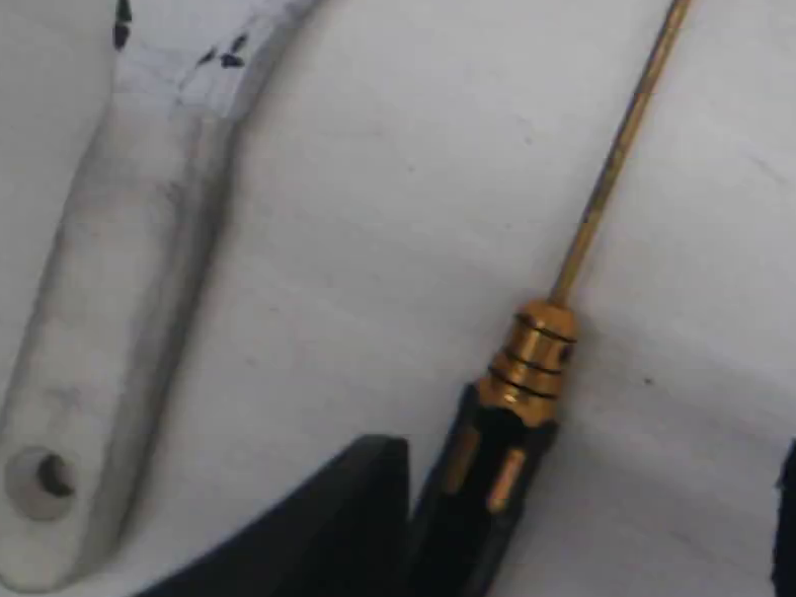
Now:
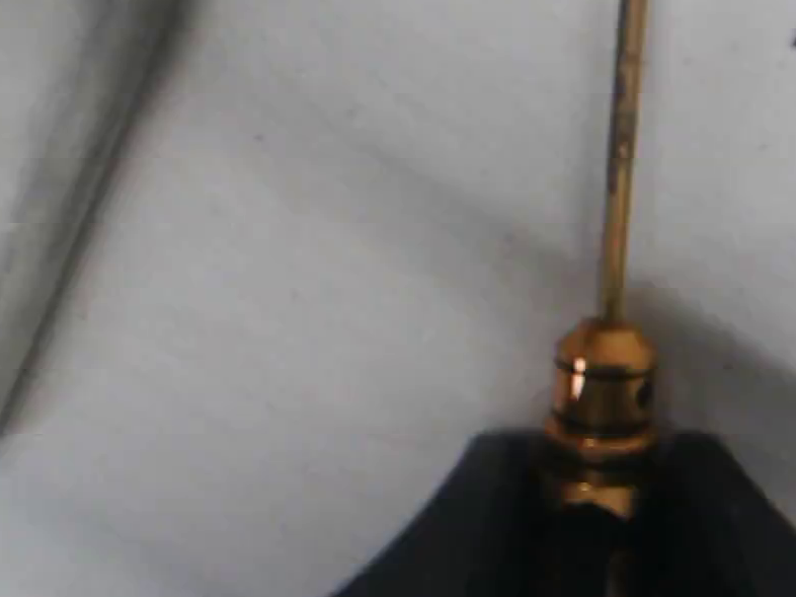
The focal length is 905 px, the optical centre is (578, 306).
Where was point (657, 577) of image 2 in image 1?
on the gripper
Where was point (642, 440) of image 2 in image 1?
on the gripper
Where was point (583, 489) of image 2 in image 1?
on the gripper
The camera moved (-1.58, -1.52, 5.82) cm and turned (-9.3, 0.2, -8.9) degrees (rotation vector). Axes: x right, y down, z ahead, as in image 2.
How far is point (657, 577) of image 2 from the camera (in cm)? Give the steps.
Same point in image 1: it moves with the camera, so can't triangulate
Depth by eye ≈ 8.1 cm
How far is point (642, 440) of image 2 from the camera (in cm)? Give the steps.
Same point in image 1: it moves with the camera, so can't triangulate
Depth by eye ≈ 10.7 cm
